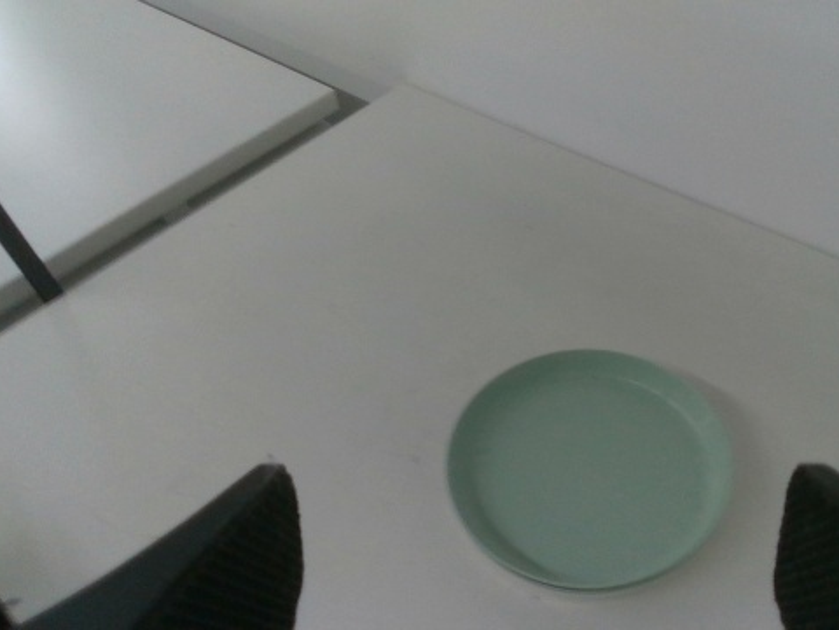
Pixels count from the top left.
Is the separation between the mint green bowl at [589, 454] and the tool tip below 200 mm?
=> nope
